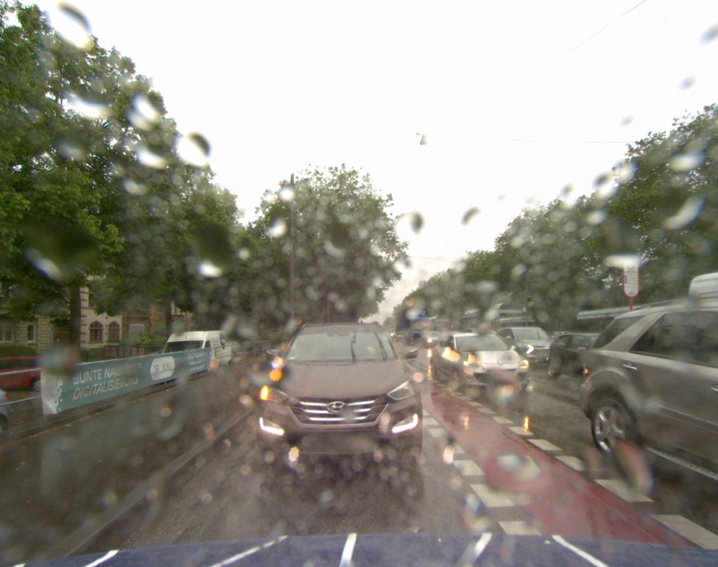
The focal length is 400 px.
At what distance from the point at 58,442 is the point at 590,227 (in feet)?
208

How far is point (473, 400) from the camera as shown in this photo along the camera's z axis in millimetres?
9064

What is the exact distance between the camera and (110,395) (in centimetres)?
736

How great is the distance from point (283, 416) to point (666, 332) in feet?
13.1

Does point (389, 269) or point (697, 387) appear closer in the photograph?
point (697, 387)

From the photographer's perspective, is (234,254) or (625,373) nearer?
(625,373)

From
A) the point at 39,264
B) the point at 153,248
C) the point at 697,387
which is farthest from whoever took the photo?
the point at 153,248

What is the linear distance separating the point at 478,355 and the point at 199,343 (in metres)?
14.3

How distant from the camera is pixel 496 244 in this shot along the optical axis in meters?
76.8

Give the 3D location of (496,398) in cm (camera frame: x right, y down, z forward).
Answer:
(319, 268, 905)

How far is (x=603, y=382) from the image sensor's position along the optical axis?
4.52 metres

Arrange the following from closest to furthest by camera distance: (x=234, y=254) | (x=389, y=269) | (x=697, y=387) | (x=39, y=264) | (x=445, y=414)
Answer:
(x=697, y=387)
(x=445, y=414)
(x=39, y=264)
(x=234, y=254)
(x=389, y=269)

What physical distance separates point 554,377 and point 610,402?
8.30m

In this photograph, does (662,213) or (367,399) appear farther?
(662,213)

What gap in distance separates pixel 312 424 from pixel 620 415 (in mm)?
3417

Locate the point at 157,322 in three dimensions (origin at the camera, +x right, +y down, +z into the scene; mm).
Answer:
(-28336, 5481, 55160)

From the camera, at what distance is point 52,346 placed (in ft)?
114

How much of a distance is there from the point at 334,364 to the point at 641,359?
176 inches

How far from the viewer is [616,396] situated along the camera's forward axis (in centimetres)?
414

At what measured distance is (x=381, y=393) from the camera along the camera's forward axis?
4.13 meters

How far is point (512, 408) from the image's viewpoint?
841cm

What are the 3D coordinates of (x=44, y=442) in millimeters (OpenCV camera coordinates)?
(-4483, 2261, 5355)

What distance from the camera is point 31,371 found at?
52.6ft
